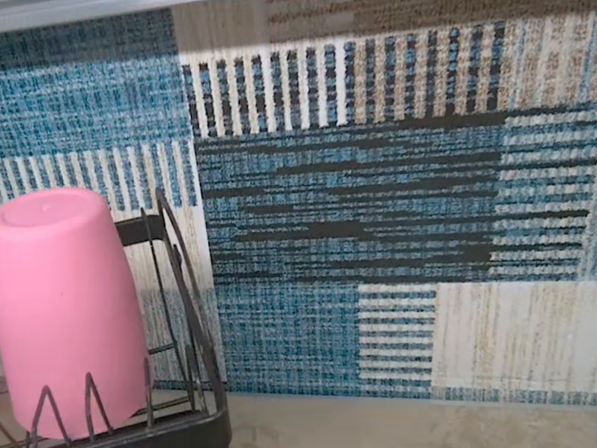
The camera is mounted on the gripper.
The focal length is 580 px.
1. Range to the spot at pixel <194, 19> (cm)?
48.2 cm
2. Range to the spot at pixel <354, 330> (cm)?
59.0 cm
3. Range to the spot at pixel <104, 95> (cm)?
51.2 cm
